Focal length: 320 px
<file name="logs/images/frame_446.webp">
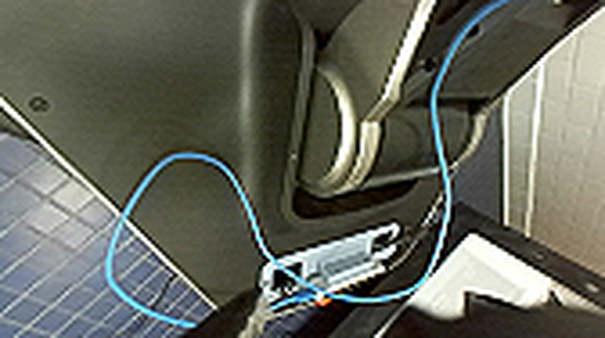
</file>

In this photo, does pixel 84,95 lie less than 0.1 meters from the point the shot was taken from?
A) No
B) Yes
A
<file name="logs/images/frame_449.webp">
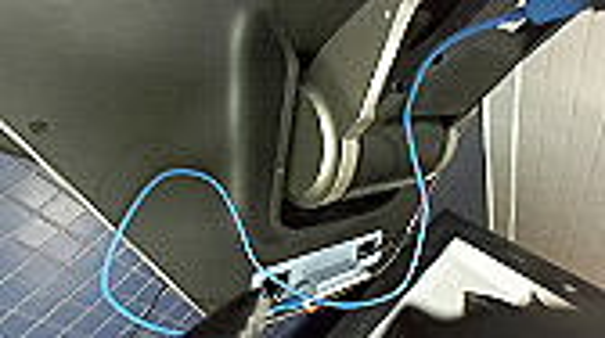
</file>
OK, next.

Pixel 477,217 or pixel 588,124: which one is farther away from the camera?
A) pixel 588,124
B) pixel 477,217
B
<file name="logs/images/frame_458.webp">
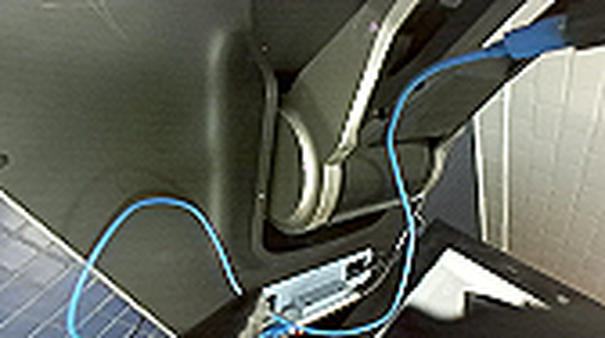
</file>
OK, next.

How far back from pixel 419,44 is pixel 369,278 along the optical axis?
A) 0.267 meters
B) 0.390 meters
A
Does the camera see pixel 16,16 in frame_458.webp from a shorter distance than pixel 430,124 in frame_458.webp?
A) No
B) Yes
B
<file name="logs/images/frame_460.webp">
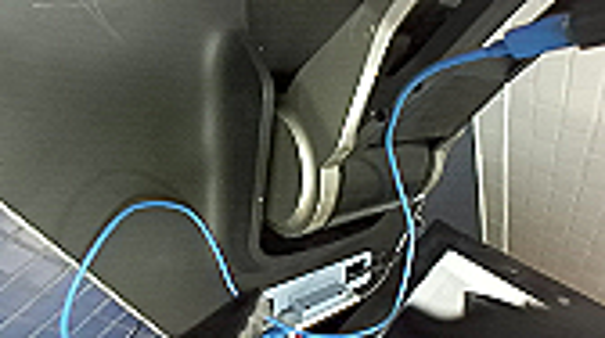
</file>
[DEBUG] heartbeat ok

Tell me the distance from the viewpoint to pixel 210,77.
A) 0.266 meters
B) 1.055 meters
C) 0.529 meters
A
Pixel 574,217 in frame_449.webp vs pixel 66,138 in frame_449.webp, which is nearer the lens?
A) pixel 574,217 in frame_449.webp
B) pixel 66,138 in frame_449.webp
B
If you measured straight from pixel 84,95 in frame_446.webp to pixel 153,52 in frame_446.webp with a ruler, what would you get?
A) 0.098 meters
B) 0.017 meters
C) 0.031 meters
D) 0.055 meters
D
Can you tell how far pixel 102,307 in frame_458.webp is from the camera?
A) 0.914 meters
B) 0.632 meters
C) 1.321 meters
B
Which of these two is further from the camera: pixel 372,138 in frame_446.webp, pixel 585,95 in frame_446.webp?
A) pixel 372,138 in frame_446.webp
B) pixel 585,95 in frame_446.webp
B
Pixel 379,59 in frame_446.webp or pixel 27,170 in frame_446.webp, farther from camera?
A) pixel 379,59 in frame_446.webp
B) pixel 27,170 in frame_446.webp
B
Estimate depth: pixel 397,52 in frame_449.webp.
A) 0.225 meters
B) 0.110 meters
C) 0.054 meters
A
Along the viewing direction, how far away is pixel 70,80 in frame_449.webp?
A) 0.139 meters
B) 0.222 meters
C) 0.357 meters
B
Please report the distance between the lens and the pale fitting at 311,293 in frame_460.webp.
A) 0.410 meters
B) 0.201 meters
A
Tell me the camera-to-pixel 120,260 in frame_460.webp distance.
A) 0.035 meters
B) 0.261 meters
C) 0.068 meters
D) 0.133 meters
B
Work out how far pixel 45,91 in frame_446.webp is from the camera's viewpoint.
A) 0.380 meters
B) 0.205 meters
B
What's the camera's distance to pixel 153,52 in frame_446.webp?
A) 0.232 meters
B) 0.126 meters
A
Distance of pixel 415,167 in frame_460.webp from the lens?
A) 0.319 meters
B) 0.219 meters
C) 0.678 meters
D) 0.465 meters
A
